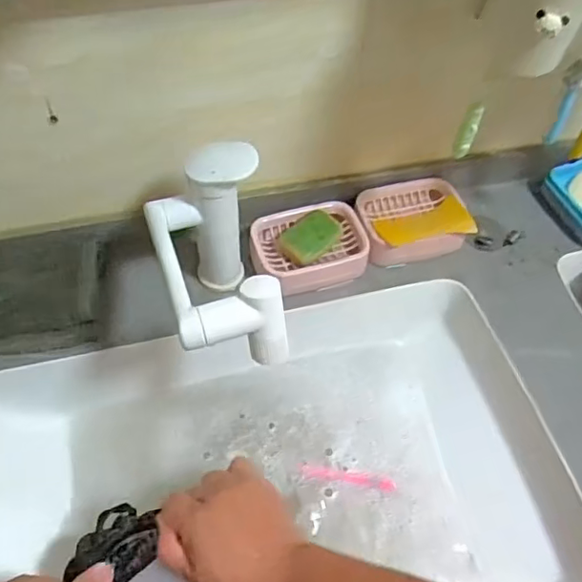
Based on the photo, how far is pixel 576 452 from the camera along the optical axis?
1.894 ft

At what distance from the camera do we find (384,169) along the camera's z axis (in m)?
0.68

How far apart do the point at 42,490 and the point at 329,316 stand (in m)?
0.35

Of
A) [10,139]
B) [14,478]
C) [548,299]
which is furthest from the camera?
[548,299]

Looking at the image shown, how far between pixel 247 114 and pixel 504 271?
0.35m

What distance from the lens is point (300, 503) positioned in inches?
23.60

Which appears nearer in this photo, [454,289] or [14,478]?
[14,478]

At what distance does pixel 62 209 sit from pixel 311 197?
27.7 centimetres

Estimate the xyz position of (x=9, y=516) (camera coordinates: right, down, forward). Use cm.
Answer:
(-27.2, 21.8, 55.8)

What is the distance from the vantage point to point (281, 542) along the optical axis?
43.4cm

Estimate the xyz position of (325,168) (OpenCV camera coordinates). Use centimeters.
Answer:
(4.0, -14.2, 66.9)

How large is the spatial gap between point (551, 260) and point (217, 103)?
0.42 m

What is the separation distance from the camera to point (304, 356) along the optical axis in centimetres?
67.3

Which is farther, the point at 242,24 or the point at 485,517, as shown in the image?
the point at 485,517

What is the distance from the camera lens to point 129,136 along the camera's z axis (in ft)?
1.83

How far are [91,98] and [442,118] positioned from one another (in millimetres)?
355

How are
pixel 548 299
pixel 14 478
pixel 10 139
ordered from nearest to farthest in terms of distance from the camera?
pixel 10 139 < pixel 14 478 < pixel 548 299

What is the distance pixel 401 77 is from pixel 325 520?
1.487ft

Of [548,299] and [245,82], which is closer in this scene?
[245,82]

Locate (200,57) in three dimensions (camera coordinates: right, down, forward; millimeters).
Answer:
(-83, -215, 534)

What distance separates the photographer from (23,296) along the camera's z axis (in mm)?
594

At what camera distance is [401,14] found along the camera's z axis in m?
0.52

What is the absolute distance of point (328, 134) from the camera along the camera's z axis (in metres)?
0.64
